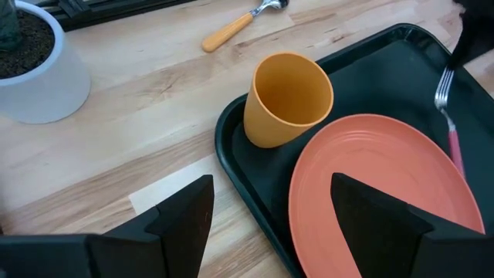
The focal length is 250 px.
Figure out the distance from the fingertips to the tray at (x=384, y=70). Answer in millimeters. 407 millimeters
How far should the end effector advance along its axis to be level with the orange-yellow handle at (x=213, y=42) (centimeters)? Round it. 28 centimeters
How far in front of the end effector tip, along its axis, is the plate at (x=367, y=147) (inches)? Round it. 9 inches
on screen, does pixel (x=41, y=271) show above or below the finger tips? below
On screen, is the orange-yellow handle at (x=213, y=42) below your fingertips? no
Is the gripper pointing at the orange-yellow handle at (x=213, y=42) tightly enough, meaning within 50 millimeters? no
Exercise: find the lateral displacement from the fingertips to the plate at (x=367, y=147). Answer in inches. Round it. 6 inches right
